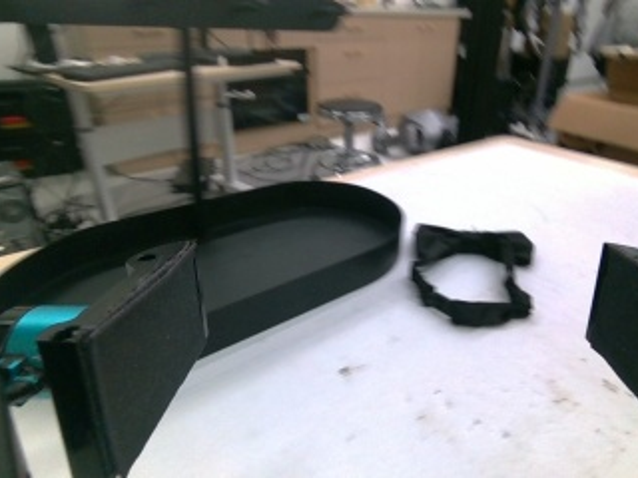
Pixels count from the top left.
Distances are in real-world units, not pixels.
Next, the distance between the spot at [413, 204] and the spot at [24, 202].

~1.44 metres

tray visible?

yes

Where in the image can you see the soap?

No soap in view, so I can't say.

